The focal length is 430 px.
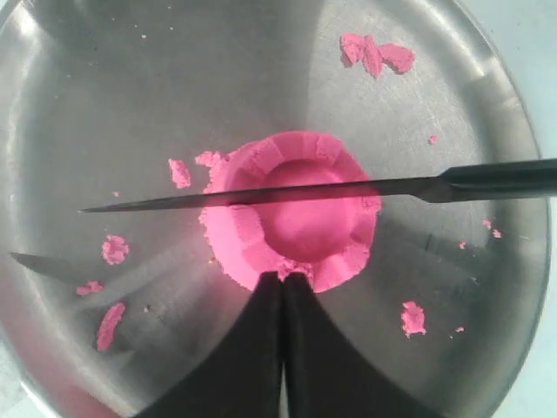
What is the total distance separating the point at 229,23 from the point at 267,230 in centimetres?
10.3

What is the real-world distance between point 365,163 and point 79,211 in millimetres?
126

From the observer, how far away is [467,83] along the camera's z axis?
0.235 meters

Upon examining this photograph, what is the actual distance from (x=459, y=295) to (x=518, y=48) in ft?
0.512

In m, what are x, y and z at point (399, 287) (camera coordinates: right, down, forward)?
(0.056, 0.045, 0.196)

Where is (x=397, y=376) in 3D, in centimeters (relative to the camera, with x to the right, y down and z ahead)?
(5.1, 8.0, 18.5)

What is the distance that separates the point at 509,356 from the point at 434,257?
0.055 metres

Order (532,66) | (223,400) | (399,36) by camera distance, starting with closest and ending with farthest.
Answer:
(223,400)
(399,36)
(532,66)

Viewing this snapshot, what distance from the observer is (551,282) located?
0.738 feet

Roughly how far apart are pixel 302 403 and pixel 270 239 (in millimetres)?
94

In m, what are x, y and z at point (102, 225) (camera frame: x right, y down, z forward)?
(-0.065, 0.013, 0.161)

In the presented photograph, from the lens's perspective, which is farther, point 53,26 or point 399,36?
point 399,36

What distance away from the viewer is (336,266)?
0.159 meters

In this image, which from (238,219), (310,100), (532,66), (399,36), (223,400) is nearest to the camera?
(223,400)

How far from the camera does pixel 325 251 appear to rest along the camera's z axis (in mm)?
161

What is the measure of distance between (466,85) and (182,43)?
15.2 centimetres

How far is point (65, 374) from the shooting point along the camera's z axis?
0.145m

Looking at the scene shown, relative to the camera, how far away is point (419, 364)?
18.9cm

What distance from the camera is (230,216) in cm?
15.1

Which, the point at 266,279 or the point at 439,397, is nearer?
the point at 266,279

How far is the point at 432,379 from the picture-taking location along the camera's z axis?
18.9 centimetres

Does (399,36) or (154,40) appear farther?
(399,36)

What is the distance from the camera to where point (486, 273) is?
0.694 ft
